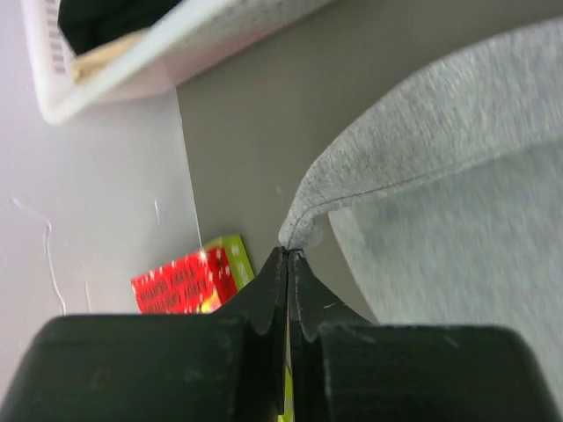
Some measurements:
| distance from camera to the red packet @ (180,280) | 11.2 inches |
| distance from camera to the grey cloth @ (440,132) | 7.2 inches |
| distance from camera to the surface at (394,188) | 7.9 inches |
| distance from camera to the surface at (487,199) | 6.8 inches |
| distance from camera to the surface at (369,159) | 8.0 inches |
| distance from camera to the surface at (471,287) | 7.2 inches |
